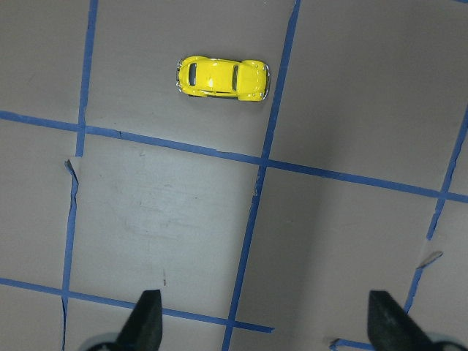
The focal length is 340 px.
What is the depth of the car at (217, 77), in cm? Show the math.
Actual size ≈ 11.2 cm
Edges: (177, 74), (269, 81)
Size in pixels = √((269 − 177)² + (81 − 74)²) = 92 px
Distance = focal length × actual size ÷ size in pixels = 340 × 11.2 ÷ 92 = 41.4 cm
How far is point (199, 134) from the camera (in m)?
0.440
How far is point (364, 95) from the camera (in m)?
0.426
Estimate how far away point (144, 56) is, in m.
0.423
